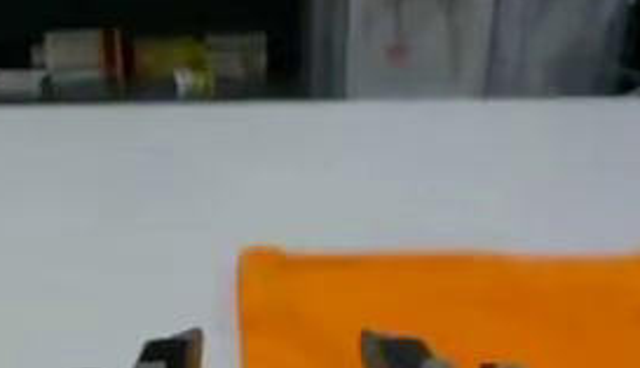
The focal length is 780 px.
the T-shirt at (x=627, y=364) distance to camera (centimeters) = 39.2
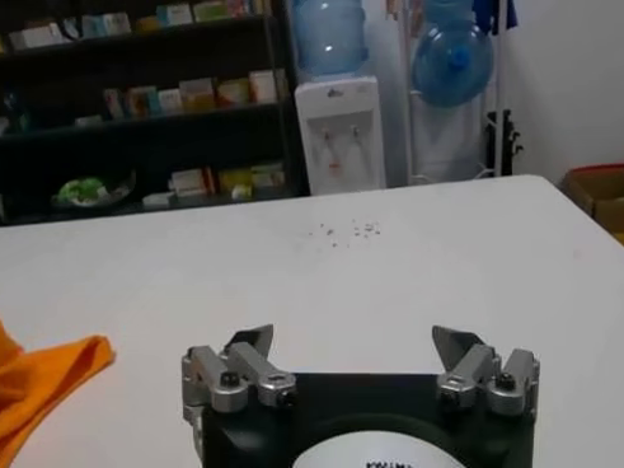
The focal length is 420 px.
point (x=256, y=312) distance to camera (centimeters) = 45.1
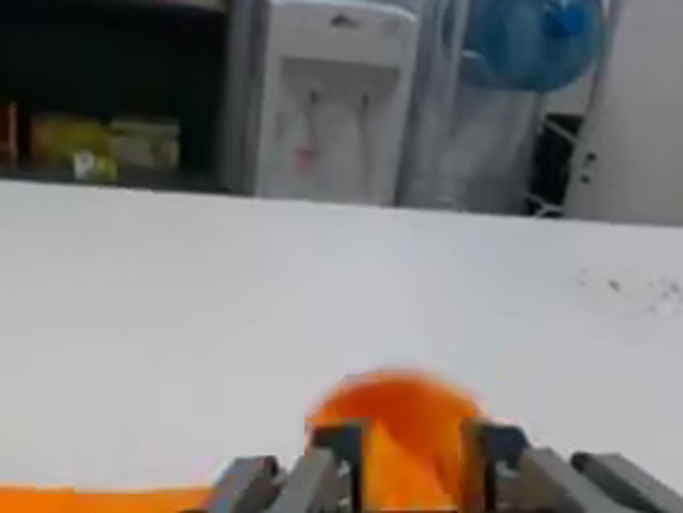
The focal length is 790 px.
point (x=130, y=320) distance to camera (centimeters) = 49.1
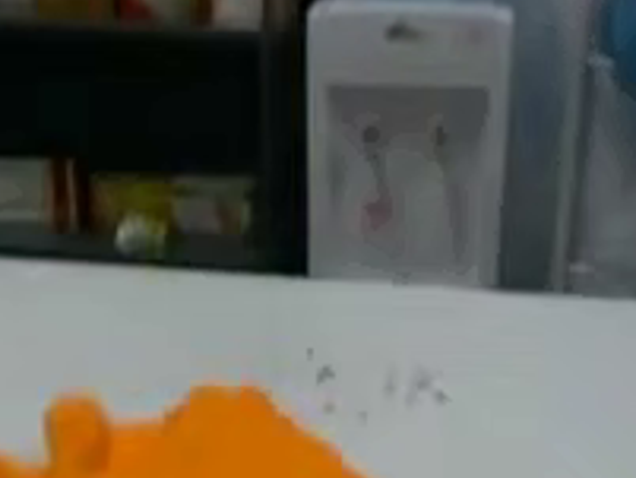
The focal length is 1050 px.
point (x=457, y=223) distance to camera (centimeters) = 161.3
